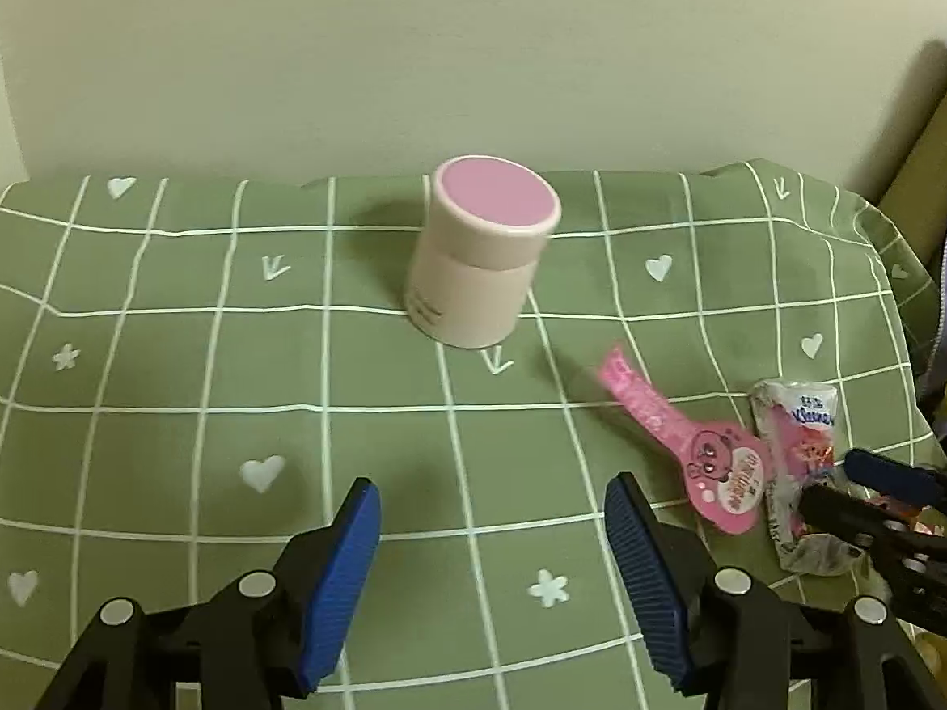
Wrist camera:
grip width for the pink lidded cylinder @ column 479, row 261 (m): 0.046
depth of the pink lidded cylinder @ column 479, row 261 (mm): 171
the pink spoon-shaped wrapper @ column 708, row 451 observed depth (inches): 7.4
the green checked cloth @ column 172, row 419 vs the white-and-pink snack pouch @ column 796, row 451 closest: green checked cloth
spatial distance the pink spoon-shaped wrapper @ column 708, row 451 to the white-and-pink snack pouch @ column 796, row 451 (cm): 6.2
